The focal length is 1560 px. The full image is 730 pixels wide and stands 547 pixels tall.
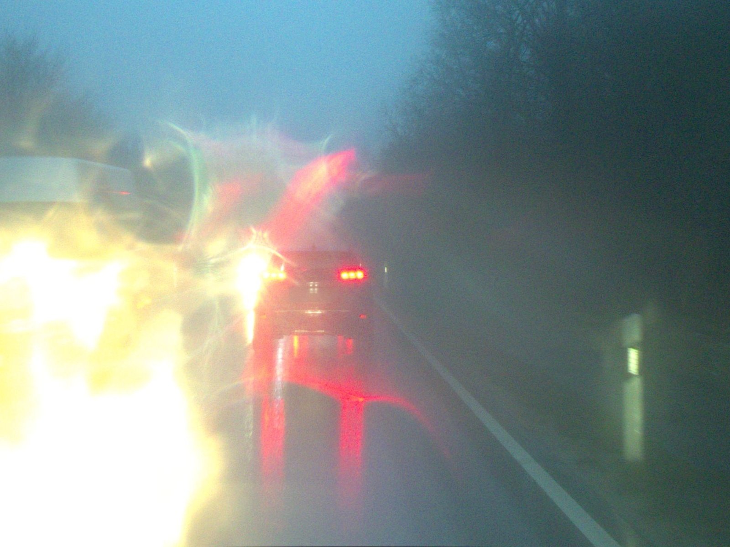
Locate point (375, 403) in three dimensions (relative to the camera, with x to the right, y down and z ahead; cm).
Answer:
(14, 176, 2133)

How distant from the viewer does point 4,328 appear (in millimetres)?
16916

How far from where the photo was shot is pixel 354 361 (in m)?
21.4

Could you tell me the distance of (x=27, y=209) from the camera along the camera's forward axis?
60.2ft

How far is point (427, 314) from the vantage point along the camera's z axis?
21348 millimetres

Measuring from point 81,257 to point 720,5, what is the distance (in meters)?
26.0

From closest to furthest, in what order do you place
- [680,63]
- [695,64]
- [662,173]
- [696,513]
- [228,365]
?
[696,513] < [228,365] < [680,63] < [695,64] < [662,173]

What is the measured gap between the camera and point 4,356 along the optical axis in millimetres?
16904

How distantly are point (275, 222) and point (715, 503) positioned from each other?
40.1ft

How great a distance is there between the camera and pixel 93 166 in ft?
61.3

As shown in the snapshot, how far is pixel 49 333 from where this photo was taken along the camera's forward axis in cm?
1694

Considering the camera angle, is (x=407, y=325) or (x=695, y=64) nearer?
(x=407, y=325)

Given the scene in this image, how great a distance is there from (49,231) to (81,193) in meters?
0.63

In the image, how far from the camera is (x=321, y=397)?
21310 mm

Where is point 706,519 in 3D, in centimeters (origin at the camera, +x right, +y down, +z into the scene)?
(197, 141, 905)

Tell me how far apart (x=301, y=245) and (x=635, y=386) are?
34.9 ft

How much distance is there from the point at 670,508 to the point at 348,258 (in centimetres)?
1192

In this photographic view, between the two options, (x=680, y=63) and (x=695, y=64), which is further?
(x=695, y=64)

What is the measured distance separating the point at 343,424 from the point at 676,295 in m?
10.5

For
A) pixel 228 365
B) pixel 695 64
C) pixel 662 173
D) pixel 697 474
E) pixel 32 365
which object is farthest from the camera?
pixel 662 173

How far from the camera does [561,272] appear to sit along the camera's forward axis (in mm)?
11536

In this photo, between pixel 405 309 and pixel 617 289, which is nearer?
pixel 617 289

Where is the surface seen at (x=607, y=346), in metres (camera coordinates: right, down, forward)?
(1.74, 0.52, 11.27)
